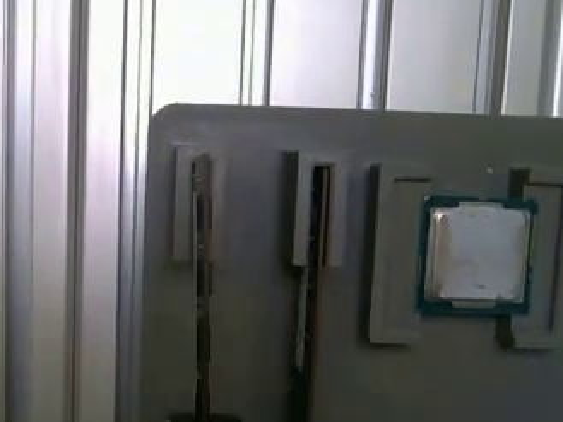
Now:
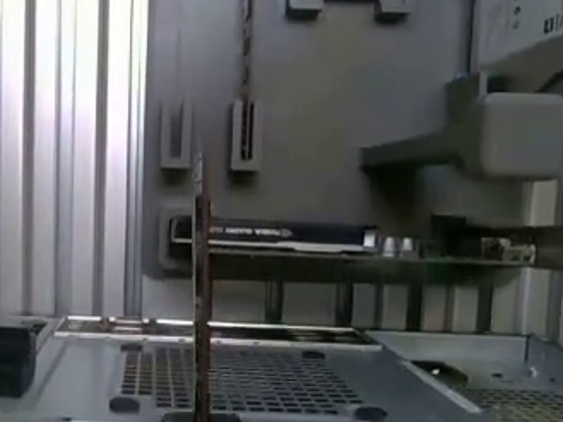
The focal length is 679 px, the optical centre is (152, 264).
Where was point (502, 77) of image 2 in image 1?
out of view
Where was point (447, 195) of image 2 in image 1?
out of view
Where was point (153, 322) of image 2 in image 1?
out of view
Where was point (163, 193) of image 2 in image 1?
out of view
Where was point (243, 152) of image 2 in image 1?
out of view
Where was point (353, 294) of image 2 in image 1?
out of view
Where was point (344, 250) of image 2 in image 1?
out of view
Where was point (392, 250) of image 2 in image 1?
out of view
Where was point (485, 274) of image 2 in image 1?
out of view
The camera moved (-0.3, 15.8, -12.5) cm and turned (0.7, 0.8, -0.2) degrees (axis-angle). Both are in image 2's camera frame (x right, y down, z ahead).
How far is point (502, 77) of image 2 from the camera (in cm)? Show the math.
Same point in image 1: out of view, so can't triangulate
Depth by eye ≈ 31.9 cm
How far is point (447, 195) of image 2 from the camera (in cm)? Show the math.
Same point in image 1: out of view, so can't triangulate
Depth by eye ≈ 36.2 cm
